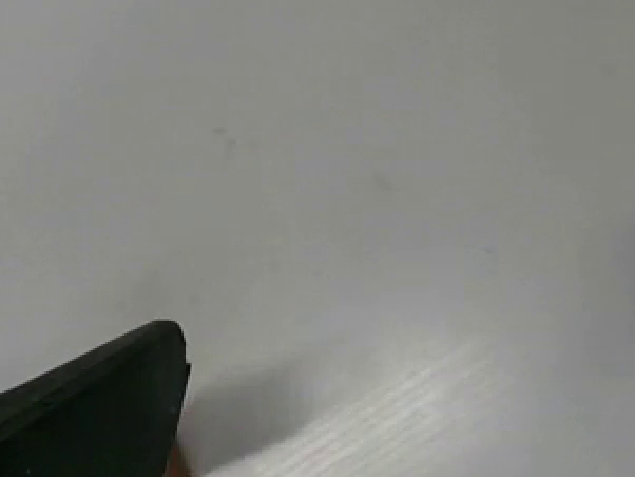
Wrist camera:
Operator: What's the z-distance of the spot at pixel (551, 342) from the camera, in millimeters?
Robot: Roughly 372 millimeters from the viewpoint.
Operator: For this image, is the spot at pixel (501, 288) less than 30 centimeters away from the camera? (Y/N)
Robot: N.
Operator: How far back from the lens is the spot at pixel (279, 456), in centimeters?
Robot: Somewhere near 41.8 centimeters.
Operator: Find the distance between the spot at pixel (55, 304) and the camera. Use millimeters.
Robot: It's 470 millimeters away.
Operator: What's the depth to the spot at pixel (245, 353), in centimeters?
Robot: Roughly 42.8 centimeters.
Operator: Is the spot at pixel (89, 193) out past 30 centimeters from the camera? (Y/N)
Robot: Y.
